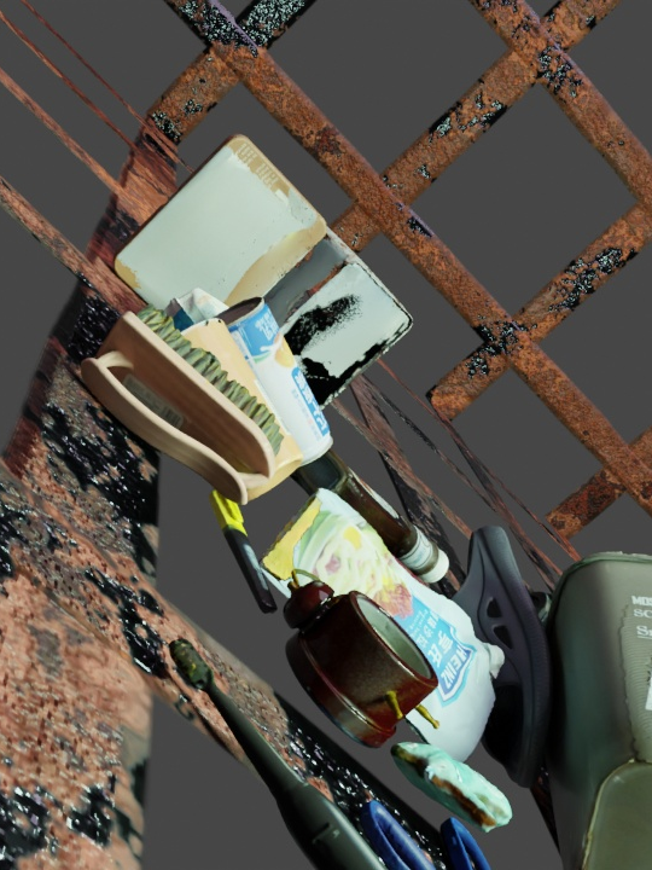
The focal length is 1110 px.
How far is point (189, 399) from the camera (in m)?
0.713
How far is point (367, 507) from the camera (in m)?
1.026
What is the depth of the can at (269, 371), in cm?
89.5
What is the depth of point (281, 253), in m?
1.035
